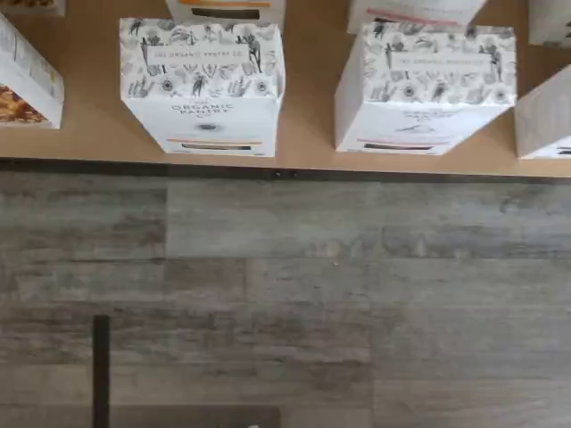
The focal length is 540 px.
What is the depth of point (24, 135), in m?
0.582
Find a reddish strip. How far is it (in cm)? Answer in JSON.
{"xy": [383, 142], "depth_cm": 53.9}
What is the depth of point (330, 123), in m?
0.600
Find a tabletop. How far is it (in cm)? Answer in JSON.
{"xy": [312, 147], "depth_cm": 59.6}
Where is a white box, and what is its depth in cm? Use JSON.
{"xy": [203, 85], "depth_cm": 41.0}
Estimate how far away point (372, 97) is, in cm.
42.0
